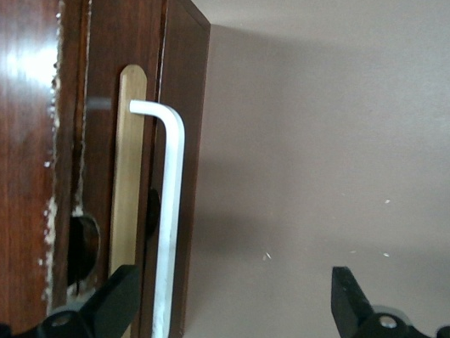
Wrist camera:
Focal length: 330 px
The handle at (167,206) lies roughly 6.0 cm from the fingertips.
